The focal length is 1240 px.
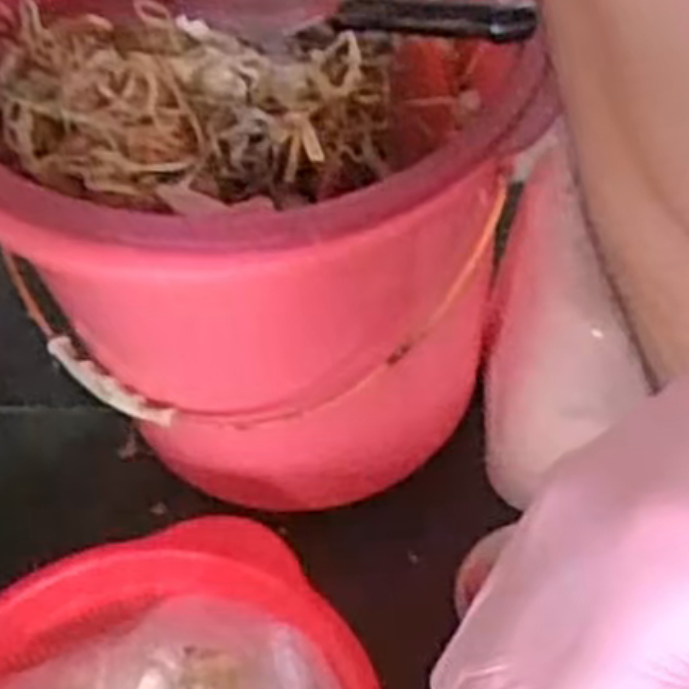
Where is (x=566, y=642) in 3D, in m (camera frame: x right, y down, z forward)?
(0.037, 0.049, 0.201)

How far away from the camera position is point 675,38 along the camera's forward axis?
407 millimetres

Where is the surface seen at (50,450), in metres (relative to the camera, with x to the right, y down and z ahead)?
(-0.211, 0.077, 0.905)

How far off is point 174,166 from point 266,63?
6.9 centimetres

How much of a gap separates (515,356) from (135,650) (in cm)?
29.0

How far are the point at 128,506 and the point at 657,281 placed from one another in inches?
20.73

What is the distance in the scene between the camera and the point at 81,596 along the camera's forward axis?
2.382 ft

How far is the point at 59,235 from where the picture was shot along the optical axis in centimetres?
57.0

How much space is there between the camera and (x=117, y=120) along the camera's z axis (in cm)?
60.6

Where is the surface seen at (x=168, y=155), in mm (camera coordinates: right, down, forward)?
(-84, -90, 610)

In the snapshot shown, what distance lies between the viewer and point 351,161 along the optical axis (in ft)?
2.12

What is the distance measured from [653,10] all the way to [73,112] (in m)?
0.30

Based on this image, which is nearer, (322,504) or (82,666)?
(82,666)

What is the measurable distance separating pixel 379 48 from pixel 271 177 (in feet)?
0.33

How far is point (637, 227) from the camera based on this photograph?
1.558 ft

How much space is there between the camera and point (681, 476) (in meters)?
0.21

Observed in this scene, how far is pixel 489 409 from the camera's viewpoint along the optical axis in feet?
2.72

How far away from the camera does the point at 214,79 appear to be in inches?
24.48

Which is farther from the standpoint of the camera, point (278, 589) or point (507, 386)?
point (507, 386)

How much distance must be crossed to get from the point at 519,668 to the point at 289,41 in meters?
0.50
